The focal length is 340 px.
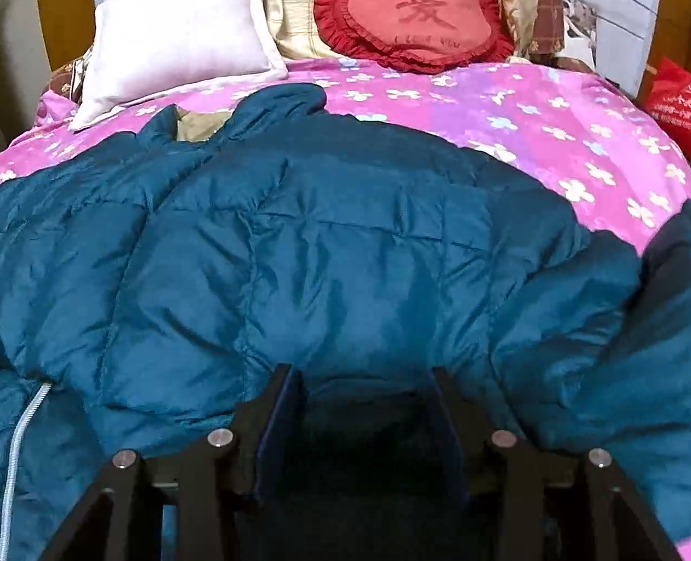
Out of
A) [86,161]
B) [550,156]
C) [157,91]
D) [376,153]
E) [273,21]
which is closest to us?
[376,153]

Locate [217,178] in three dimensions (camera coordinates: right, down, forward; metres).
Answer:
(-0.067, -0.053, 0.162)

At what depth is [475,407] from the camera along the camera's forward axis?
0.274ft

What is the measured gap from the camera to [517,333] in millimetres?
116

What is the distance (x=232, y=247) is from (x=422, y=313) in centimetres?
8.2

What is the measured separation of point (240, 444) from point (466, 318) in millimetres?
93

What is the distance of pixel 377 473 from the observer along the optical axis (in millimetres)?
93

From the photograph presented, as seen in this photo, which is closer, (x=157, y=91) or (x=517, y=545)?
(x=517, y=545)

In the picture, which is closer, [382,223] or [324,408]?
[324,408]

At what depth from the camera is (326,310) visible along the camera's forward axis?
0.398 feet

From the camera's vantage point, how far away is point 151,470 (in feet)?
0.209

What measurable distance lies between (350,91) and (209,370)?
15.48 inches

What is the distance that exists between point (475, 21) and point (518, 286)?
750mm

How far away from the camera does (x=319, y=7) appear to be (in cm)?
57.8

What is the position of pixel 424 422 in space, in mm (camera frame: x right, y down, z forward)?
(26, 47, 102)

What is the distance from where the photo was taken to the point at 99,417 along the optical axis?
104mm

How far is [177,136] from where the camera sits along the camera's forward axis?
27.3 cm

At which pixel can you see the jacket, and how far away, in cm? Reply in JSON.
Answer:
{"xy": [319, 270], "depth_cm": 12.9}
